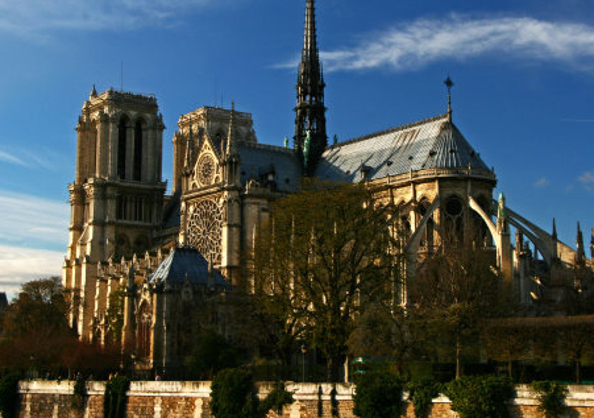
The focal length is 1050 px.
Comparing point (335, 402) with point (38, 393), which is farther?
point (38, 393)

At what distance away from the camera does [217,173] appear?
74.9 meters

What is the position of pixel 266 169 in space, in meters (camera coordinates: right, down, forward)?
(-2.26, -2.95, 77.91)

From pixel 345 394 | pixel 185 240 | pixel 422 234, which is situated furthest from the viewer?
pixel 185 240

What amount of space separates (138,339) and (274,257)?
10.5 meters

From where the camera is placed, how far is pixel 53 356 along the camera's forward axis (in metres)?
54.8

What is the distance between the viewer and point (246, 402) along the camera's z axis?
38.9 metres

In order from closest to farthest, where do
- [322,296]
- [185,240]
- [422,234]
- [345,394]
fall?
1. [345,394]
2. [322,296]
3. [422,234]
4. [185,240]

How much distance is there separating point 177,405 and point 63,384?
7.60m

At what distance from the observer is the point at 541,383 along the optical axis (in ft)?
105

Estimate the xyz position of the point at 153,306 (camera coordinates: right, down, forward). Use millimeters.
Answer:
(-7264, 4930, 53118)

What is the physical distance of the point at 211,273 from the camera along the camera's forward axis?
5587 centimetres

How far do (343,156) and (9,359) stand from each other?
31.0m

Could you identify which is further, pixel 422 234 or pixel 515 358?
pixel 422 234

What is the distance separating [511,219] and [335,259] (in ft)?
73.0

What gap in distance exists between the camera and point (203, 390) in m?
40.6

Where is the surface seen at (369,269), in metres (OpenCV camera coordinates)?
(3.11, 2.60, 44.86)

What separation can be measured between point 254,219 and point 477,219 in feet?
53.7

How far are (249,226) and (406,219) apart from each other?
38.6 ft

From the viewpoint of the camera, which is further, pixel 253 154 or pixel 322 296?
pixel 253 154

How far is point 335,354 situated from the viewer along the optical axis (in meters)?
43.0

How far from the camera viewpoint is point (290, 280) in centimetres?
4791

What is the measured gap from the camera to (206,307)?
5341 centimetres
